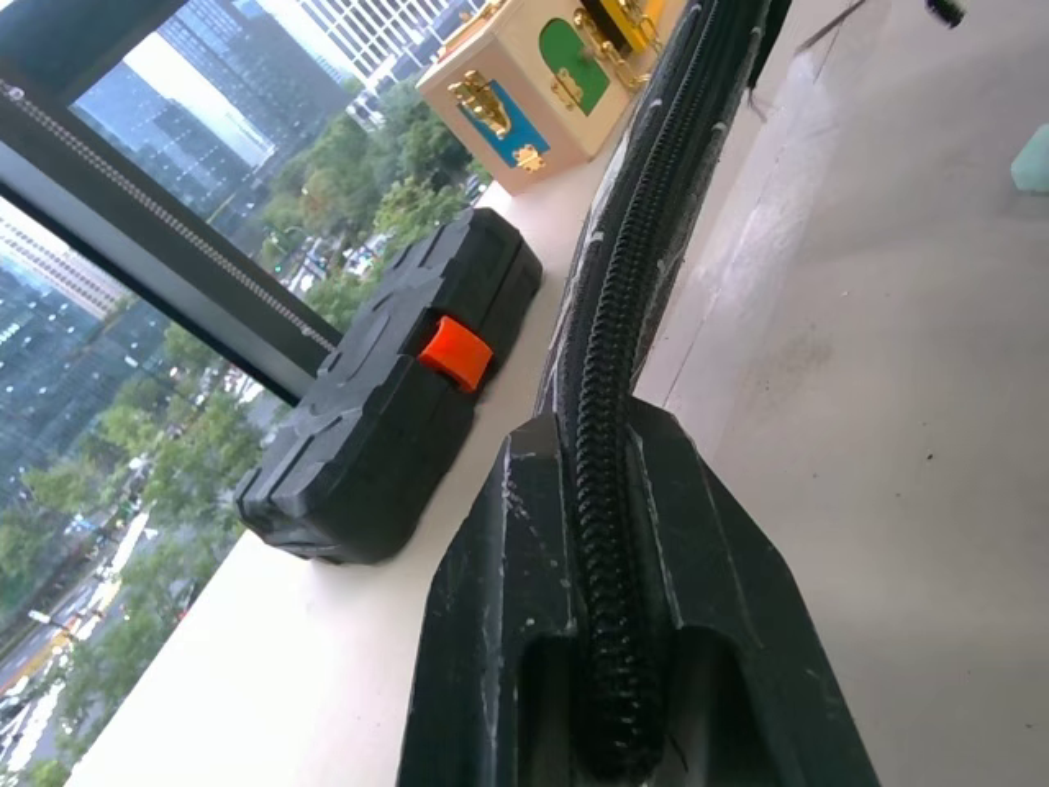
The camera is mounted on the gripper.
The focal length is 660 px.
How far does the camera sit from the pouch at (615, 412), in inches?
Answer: 3 in
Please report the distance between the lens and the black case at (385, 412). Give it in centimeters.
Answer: 29 cm
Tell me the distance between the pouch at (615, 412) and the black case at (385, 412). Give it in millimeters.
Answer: 230 mm
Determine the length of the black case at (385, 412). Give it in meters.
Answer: 0.21 m
